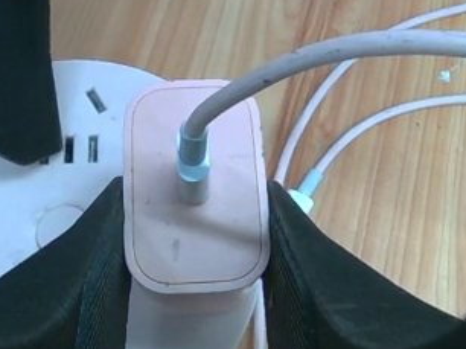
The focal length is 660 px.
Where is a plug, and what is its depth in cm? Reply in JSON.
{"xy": [195, 240], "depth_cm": 12.1}
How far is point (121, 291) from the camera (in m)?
0.095
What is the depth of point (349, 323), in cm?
7.1
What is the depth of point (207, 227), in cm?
12.2
